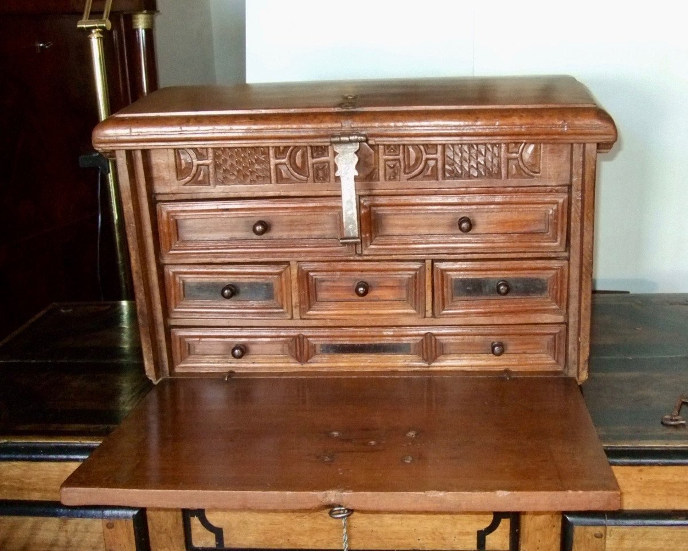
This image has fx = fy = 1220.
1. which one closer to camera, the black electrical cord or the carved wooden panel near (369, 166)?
the carved wooden panel
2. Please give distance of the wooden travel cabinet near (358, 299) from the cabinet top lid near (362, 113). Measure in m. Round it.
0.2 metres
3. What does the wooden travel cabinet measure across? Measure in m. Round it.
0.5 metres
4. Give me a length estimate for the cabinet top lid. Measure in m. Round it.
0.6 metres
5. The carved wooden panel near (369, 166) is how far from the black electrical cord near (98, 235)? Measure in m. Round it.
0.7 metres
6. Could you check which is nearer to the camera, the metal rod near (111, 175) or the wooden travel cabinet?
the wooden travel cabinet
